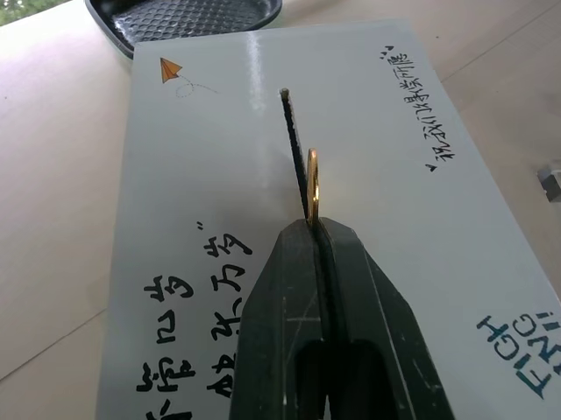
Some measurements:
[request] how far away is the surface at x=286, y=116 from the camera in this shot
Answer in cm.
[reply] 13.0 centimetres
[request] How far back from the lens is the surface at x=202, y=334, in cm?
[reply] 9.4 centimetres
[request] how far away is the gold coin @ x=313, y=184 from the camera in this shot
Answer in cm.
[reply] 11.0 centimetres
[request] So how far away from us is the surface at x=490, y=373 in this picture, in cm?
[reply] 9.2 centimetres
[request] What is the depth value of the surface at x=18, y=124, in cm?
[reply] 31.1 centimetres
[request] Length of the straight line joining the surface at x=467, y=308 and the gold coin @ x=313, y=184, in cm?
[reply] 5.8 centimetres
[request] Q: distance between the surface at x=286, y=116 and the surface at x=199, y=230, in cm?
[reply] 5.5 centimetres
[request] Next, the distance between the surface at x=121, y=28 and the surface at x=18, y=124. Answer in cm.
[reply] 14.4 centimetres
